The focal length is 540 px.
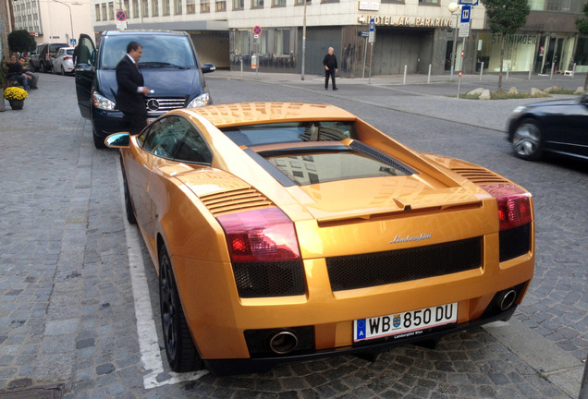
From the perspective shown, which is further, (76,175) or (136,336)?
(76,175)

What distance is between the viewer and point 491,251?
2.73 meters

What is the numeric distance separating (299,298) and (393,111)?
14839 mm

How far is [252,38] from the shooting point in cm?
4266

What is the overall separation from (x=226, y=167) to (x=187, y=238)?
0.59m

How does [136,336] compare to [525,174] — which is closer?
[136,336]

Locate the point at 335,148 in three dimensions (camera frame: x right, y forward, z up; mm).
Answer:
(275, 3617, 342)

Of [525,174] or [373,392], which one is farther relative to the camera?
[525,174]

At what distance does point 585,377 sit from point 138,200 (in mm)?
3416

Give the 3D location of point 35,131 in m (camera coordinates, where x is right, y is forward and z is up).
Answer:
(-5.71, 11.98, 1.50)

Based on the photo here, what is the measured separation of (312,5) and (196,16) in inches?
669

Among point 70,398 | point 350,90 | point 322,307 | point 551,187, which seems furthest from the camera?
point 350,90

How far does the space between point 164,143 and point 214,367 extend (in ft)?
6.75

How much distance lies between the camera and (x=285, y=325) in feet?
7.88

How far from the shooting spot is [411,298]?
2.54 metres

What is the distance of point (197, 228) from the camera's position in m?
2.57

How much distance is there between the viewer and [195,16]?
165ft

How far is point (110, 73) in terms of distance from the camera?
9.80 m

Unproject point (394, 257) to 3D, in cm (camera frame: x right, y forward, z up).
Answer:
(46, 251, -27)

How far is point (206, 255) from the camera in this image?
2.48 m

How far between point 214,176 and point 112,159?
265 inches

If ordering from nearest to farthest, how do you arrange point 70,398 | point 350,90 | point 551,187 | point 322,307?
point 322,307, point 70,398, point 551,187, point 350,90

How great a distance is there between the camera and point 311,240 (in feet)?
7.79
